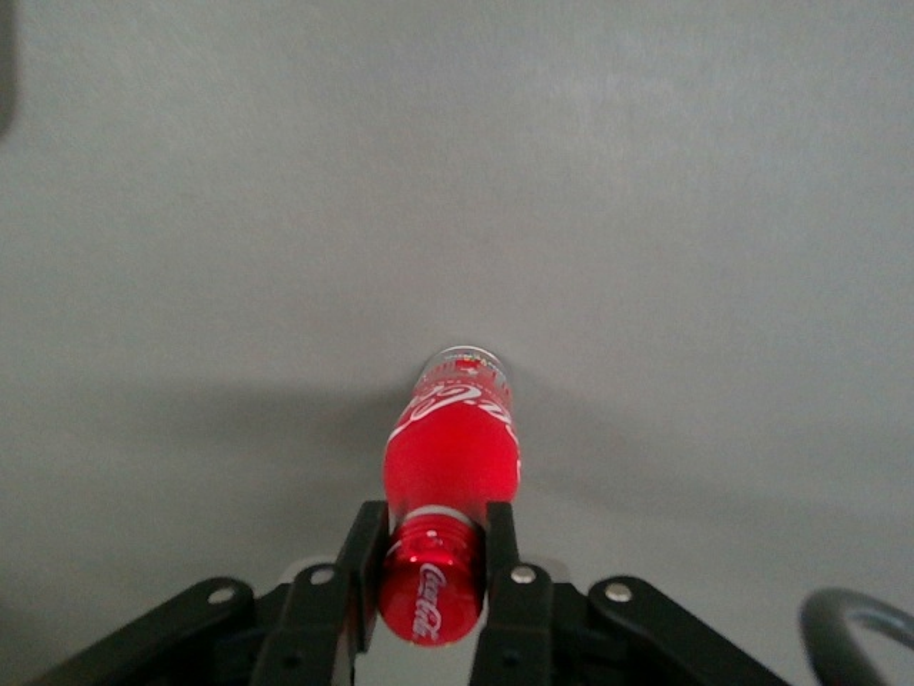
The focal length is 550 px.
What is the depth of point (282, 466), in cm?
32.0
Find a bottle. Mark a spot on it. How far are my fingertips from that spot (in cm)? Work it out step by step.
Where the fingertips would meet: pixel (428, 533), depth ≈ 15.5 cm
Bottle: pixel (452, 458), depth ≈ 16.0 cm
Ahead = object depth − fingertip depth = 16.0 − 15.5 = 0.5 cm
Right of the fingertips ≈ 0.6 cm
Down from the fingertips ≈ -2.0 cm
Straight-line distance = √(ahead² + right² + down²) = √(0.5² + 0.6² + (-2.0)²) = 2.1 cm
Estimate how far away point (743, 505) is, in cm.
31.7
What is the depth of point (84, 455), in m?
0.322
